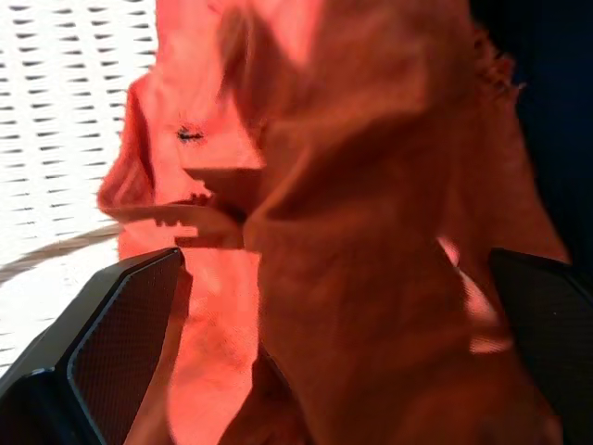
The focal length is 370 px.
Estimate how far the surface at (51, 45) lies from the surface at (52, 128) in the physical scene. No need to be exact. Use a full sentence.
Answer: The distance separating the surface at (52, 128) and the surface at (51, 45) is roughly 4 centimeters.
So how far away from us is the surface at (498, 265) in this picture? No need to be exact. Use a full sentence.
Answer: The surface at (498, 265) appears at a camera distance of 10 centimeters.
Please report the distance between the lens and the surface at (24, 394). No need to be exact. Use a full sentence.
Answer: The camera is separated from the surface at (24, 394) by 6 centimeters.
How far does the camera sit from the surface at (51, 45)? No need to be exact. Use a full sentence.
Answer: Relative to the camera, the surface at (51, 45) sits at a depth of 15 centimeters.
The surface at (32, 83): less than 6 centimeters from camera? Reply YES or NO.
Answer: NO.
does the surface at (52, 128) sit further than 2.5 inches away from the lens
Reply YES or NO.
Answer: YES.
